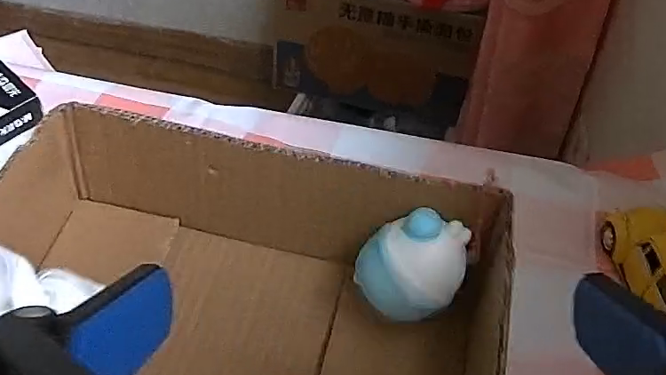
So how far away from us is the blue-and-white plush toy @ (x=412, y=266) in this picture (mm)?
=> 280 mm
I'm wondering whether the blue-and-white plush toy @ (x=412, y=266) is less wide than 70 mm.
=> Yep
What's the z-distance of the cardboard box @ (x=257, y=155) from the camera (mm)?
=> 307 mm
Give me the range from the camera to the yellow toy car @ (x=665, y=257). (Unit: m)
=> 0.314 m
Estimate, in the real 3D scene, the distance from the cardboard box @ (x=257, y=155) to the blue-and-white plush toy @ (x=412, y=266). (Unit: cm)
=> 8.9 cm
